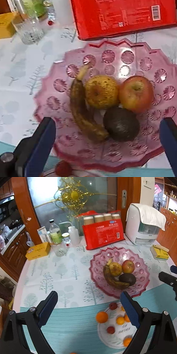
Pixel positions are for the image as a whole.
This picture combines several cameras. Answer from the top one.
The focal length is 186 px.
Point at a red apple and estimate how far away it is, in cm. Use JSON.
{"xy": [135, 94], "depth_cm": 31.1}
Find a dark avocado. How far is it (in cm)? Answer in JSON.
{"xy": [122, 124], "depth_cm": 28.6}
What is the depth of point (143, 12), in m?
0.468
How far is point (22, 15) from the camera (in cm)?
62.8
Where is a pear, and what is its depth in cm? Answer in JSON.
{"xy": [102, 91], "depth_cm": 33.7}
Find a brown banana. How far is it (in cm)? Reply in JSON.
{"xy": [84, 117], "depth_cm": 32.0}
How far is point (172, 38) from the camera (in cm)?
48.9
